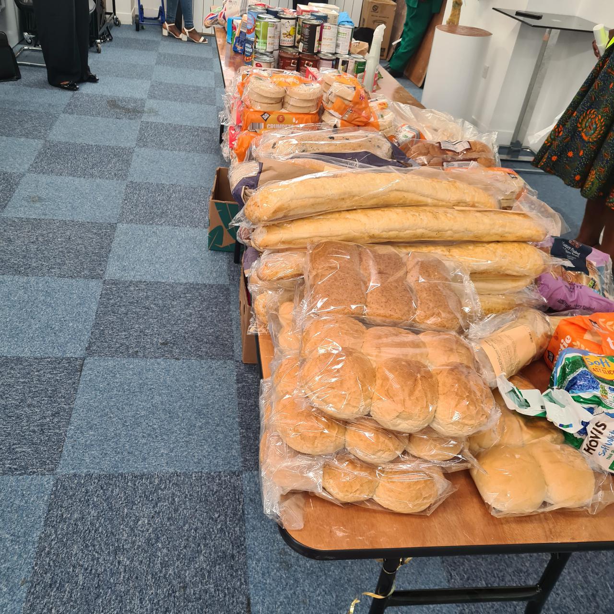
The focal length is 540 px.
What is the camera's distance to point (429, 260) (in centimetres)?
100

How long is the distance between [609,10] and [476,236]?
11.1ft

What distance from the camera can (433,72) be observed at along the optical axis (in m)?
3.91

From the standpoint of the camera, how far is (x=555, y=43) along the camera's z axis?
386 centimetres

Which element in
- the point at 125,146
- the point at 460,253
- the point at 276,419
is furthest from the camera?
the point at 125,146

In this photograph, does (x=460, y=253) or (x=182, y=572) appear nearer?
(x=460, y=253)

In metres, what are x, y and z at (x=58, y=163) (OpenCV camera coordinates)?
(-1.46, -0.84, 3.15)

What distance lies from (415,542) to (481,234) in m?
0.62

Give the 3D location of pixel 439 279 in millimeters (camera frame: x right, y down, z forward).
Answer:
(238, -49, 965)

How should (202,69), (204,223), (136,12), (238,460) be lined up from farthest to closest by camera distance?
(136,12)
(202,69)
(204,223)
(238,460)

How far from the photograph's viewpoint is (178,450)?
1.59 m

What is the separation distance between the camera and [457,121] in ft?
6.95

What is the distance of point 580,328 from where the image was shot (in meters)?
1.00

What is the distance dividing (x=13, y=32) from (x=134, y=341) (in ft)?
14.2

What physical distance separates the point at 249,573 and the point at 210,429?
1.57ft

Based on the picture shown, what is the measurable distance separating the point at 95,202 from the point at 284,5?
4967 mm

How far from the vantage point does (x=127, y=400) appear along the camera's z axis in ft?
5.66

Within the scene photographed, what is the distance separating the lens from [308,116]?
75.4 inches

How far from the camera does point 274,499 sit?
0.78 m

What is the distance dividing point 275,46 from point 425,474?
2.37 m

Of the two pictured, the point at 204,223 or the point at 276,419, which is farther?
the point at 204,223

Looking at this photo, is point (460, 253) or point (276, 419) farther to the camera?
point (460, 253)

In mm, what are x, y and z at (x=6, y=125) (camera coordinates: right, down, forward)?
(-1947, -1175, 3477)
